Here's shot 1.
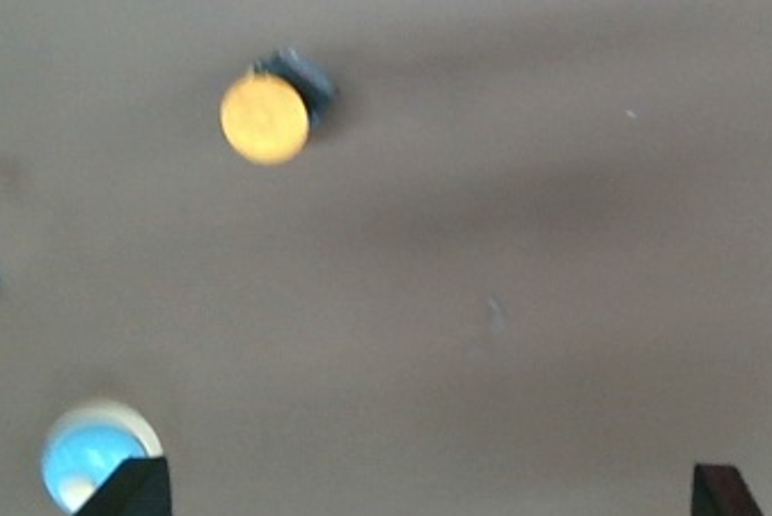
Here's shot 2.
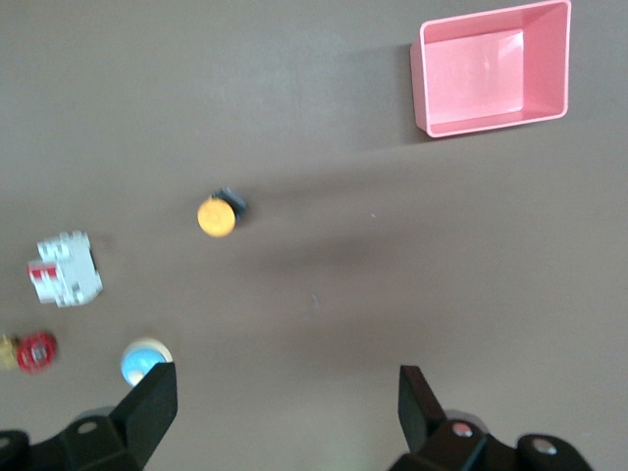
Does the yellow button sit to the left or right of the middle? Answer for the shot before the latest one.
left

